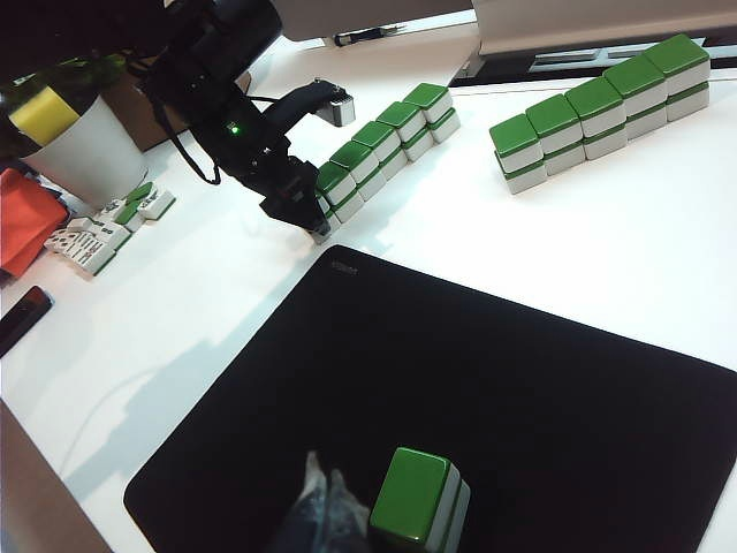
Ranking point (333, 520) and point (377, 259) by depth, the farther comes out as point (377, 259).
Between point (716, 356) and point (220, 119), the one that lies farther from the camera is point (220, 119).
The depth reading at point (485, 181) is 49 cm.
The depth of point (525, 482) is 30 cm.
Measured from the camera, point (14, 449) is 176 cm away.
